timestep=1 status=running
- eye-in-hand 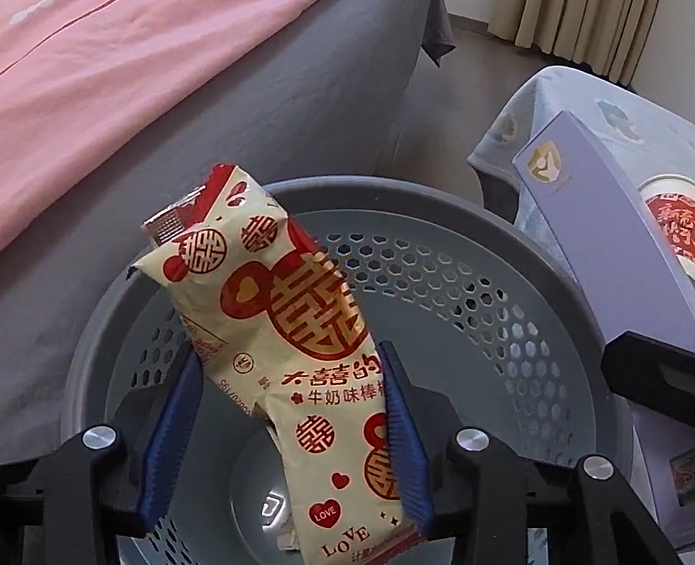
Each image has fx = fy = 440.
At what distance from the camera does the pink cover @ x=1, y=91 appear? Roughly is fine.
19 cm.

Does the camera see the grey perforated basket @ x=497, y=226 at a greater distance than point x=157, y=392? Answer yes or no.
Yes.

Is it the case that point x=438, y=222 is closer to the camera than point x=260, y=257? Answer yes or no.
No.

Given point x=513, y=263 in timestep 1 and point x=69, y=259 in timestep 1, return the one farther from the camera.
Point x=513, y=263 in timestep 1.

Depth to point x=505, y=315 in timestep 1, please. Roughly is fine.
26 cm.

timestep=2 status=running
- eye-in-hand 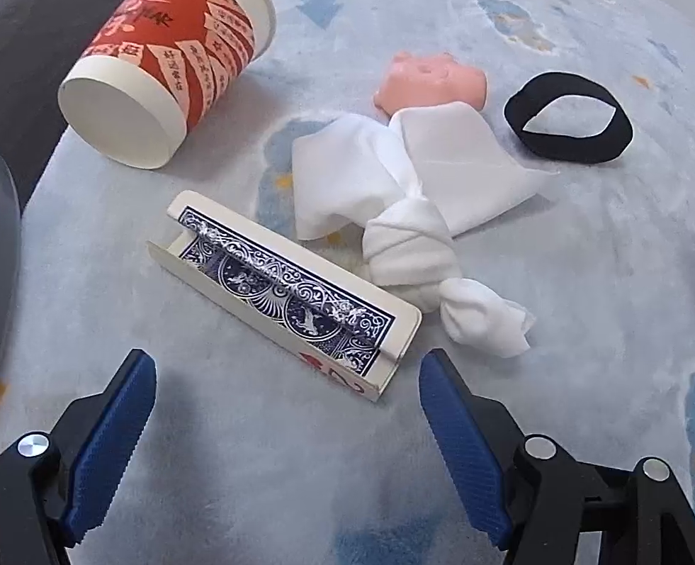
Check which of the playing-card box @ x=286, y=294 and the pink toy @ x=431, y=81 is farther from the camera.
The pink toy.

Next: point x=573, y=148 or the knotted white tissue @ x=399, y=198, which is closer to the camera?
The knotted white tissue @ x=399, y=198.

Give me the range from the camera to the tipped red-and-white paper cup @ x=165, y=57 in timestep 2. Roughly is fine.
13 cm.

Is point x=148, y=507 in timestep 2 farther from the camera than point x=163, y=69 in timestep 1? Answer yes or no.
No.

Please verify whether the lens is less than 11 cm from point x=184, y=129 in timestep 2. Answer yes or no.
No.

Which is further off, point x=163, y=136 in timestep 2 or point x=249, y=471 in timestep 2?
Point x=163, y=136 in timestep 2.

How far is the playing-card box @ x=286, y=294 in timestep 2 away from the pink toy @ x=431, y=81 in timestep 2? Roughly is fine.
11 cm.

